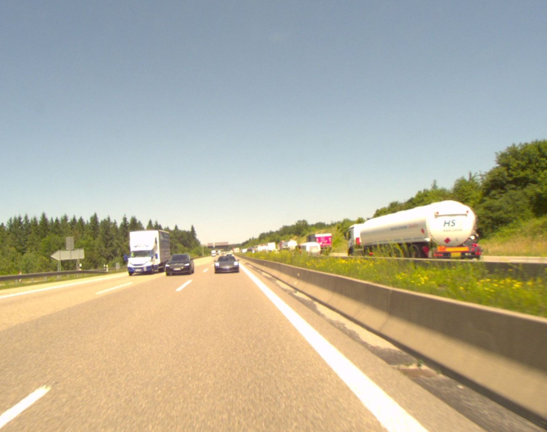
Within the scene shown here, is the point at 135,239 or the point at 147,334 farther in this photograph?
the point at 135,239

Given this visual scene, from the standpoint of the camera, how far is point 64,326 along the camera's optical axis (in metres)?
8.41

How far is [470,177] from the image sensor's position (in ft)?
189

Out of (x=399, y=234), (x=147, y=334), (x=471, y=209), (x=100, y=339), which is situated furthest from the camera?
(x=399, y=234)

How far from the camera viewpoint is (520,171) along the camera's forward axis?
44088 mm

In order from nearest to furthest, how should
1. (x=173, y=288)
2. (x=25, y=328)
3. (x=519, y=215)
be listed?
(x=25, y=328) → (x=173, y=288) → (x=519, y=215)

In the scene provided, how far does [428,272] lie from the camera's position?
9086 millimetres

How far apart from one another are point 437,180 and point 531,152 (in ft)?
77.5

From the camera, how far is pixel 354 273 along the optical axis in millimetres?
11327

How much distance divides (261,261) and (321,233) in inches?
1215

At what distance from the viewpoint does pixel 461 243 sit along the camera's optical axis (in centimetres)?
2033

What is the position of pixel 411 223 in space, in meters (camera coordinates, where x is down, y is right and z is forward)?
(0.54, 7.43, 22.78)

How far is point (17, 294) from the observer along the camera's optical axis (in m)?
16.4

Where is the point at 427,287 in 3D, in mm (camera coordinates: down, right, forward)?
(1397, 2828, 7617)

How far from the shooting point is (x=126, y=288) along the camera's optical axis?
59.7 feet

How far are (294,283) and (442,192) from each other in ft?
179

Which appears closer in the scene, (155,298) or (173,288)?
(155,298)

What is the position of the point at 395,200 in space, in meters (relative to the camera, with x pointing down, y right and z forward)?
(-2.56, 23.71, 82.58)

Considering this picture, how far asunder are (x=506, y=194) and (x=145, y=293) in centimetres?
4217

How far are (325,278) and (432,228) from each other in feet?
36.9

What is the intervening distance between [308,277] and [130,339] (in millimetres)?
7636

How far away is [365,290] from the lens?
7.89 metres

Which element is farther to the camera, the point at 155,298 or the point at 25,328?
the point at 155,298
